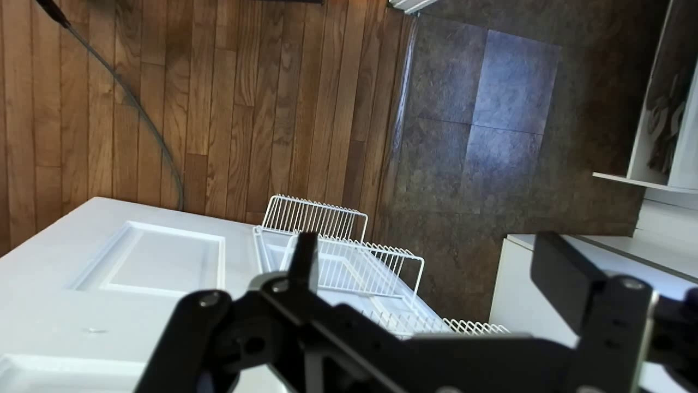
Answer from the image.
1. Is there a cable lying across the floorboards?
Yes, there is.
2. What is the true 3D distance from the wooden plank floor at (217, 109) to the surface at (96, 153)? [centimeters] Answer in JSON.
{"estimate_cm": 31.9}
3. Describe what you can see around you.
I'm looking down at a room where a brown wooden floor meets a dark tiled floor. A white panelled door with white wire racks attached is in front of me, with parts of a black gripper at the bottom of the view. White cabinet or shelf pieces are on the right, and a dark cable runs across the wood at the upper left.
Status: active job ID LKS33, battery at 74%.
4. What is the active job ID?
The active job ID is LKS33.
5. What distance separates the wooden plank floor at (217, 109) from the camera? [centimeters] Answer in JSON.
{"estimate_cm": 107.1}
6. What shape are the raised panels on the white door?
Rectangular.
